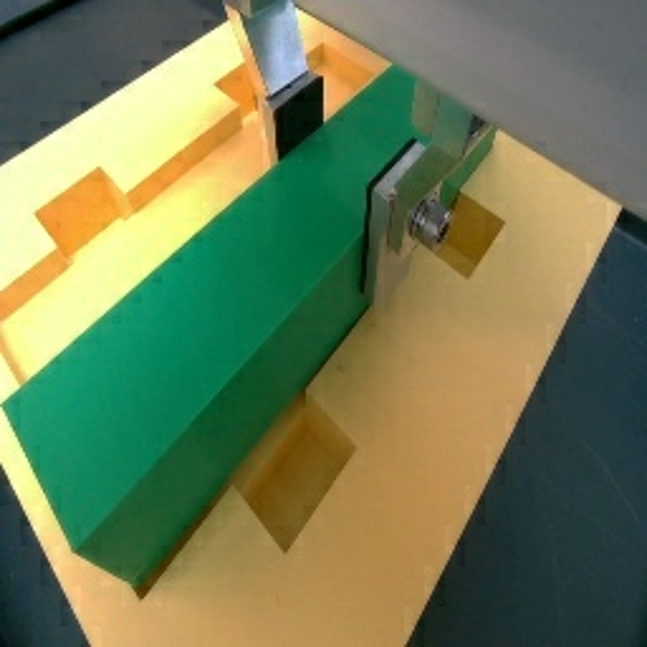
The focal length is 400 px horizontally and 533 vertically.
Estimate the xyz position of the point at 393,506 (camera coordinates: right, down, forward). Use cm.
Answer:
(2.3, 4.1, 11.8)

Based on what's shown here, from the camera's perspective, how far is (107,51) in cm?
33.8

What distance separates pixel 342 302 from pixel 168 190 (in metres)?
0.115

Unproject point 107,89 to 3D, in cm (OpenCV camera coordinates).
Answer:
(-16.6, -14.0, 31.1)

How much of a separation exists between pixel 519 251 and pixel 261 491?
0.125m

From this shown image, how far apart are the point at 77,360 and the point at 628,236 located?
29.1cm

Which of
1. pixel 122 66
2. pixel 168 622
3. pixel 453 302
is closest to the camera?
pixel 168 622

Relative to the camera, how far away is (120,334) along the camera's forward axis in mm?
101

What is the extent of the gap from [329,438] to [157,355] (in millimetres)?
65

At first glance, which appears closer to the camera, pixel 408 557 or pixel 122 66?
pixel 408 557

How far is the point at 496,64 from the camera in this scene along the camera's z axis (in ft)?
0.183

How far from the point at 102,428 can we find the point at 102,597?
44 mm

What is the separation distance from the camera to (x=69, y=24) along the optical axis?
35.9 cm

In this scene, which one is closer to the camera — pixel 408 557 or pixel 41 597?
pixel 408 557

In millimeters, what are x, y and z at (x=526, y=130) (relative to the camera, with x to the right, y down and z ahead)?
(31, -21, 58)

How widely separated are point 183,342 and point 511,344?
4.45 inches

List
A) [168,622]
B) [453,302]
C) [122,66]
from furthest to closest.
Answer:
[122,66] → [453,302] → [168,622]

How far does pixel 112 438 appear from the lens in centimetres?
8.9

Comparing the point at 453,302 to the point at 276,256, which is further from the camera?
the point at 453,302

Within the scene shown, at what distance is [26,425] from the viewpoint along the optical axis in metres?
0.089

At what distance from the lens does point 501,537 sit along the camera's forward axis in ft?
0.542

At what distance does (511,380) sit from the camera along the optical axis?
13.6 centimetres

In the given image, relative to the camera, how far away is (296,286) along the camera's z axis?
10.8 centimetres
